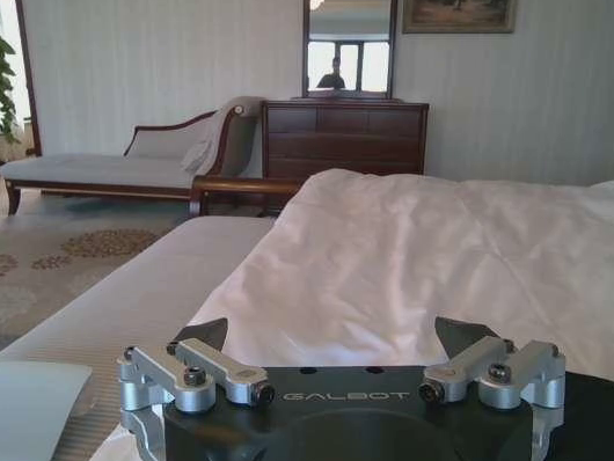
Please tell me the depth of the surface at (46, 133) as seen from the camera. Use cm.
397.6cm

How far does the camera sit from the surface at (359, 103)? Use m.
3.114m

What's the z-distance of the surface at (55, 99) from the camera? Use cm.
388.2cm

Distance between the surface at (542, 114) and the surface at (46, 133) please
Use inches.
161.5in

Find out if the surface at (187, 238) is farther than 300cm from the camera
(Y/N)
N

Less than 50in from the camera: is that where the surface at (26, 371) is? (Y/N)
Y

